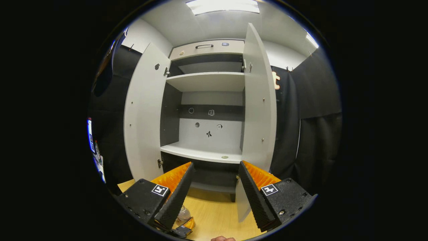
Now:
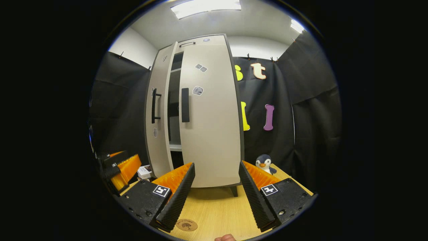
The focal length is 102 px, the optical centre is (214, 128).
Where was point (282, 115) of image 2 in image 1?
[289, 128]
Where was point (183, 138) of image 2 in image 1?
moved
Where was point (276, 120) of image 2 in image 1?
[283, 132]
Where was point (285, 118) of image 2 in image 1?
[291, 131]
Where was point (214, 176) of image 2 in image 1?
moved
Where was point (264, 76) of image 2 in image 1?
[278, 86]
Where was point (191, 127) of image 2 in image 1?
moved
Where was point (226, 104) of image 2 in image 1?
moved
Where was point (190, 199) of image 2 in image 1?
[189, 201]
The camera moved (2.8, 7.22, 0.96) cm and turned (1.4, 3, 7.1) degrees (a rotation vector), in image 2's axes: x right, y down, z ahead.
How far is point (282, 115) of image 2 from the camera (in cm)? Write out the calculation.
Same point in image 1: (289, 128)
Lens distortion: too large to triangulate
Depth ≈ 79.3 cm
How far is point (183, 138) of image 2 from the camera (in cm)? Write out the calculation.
Same point in image 1: it moved, so can't triangulate
Depth ≈ 30.8 cm
